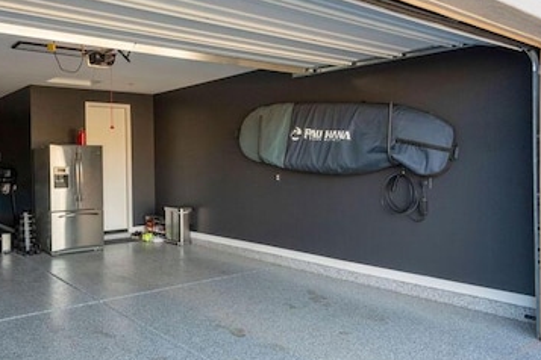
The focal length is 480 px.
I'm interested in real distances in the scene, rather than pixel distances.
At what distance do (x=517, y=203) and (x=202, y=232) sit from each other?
4.34 meters

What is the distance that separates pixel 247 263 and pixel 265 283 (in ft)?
3.19

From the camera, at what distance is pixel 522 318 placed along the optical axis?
4.41 meters

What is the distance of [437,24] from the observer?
3.20 meters

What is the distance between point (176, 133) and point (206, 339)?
4.76 metres

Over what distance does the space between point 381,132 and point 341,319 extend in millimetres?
1918

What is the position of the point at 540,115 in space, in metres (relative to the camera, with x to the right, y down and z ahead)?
(1.98, -0.49, 3.96)

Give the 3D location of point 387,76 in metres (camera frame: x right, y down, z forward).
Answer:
(1.17, -1.07, 5.19)

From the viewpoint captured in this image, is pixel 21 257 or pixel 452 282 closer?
pixel 452 282

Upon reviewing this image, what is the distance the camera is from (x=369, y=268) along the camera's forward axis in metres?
5.39

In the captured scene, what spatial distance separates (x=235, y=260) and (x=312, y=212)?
130cm

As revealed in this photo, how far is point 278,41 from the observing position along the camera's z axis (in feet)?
14.0

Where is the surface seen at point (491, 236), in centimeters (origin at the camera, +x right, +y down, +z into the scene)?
(189, 49, 457)

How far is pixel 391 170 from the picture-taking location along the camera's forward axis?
5.17m

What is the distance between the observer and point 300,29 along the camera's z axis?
385 centimetres

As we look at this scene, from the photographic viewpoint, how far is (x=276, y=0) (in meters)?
3.03

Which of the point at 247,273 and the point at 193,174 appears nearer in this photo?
the point at 247,273

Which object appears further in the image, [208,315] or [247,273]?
[247,273]

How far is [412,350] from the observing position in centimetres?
363

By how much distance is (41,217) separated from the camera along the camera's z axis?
263 inches

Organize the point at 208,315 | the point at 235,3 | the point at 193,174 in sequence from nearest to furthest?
the point at 235,3 → the point at 208,315 → the point at 193,174

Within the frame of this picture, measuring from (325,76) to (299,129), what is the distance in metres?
0.67

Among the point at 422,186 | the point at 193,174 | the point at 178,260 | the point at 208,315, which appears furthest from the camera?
the point at 193,174
